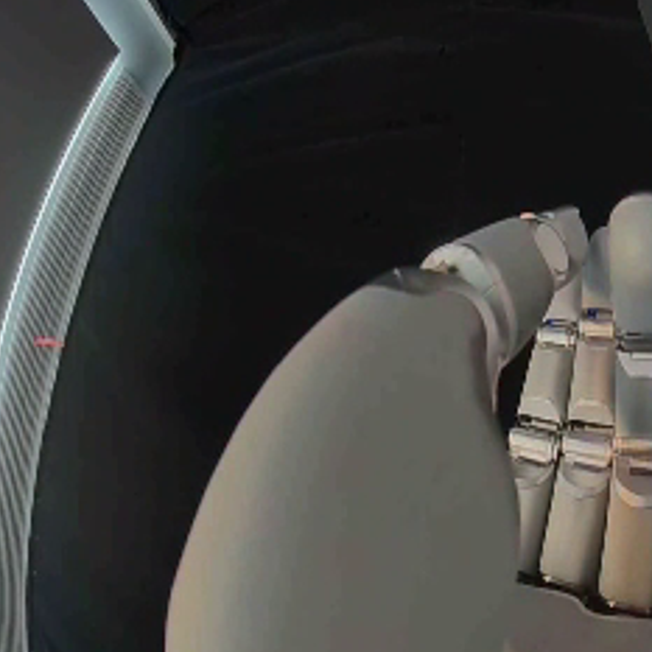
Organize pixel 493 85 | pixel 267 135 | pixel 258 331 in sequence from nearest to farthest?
pixel 493 85 → pixel 258 331 → pixel 267 135

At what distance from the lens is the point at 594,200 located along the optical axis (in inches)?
20.82

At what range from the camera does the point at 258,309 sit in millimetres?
897

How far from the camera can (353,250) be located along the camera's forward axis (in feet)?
2.533

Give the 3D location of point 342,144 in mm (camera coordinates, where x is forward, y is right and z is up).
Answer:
(886, 25, 346)

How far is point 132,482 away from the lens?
109.7 cm

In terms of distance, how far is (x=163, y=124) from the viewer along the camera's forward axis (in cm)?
169.2

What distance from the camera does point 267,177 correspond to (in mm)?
1025

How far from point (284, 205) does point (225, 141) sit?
46.2cm

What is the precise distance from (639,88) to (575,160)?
231 mm

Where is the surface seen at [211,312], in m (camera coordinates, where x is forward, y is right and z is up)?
(1.013, -0.305, 0.031)

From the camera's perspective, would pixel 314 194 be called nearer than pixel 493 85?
No

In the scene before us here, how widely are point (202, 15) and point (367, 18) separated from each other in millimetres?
1373

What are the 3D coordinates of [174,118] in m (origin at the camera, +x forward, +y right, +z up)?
(1.617, -0.717, 0.721)

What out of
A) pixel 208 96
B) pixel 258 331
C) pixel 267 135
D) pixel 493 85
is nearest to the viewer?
pixel 493 85

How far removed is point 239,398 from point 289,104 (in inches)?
26.72

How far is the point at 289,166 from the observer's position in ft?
3.214

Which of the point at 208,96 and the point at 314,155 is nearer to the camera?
the point at 314,155

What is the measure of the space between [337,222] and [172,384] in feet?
1.950

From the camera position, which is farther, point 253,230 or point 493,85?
point 253,230

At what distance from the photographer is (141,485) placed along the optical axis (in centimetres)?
106.9

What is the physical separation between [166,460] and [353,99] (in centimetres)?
89.5

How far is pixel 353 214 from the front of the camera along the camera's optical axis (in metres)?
0.799
